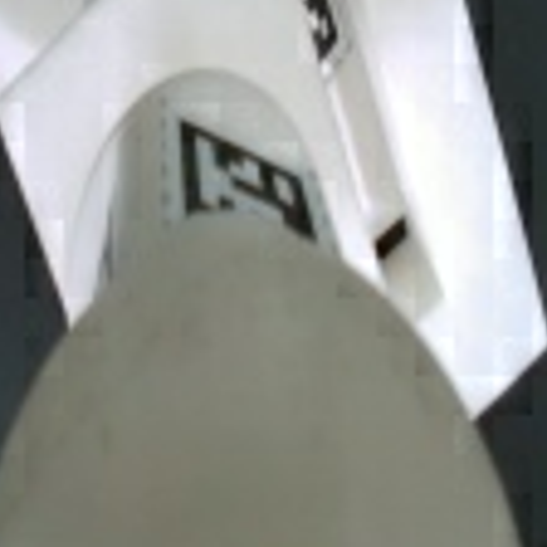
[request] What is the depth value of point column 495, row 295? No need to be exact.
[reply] The camera is 194 millimetres from point column 495, row 295.
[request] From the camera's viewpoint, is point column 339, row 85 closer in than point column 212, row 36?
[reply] no
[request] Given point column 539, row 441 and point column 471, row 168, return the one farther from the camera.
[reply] Looks like point column 539, row 441.
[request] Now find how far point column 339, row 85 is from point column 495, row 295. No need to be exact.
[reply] Somewhere around 47 millimetres.
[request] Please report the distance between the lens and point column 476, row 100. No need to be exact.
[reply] Somewhere near 184 millimetres.
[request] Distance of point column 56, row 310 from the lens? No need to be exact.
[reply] Depth: 209 millimetres.
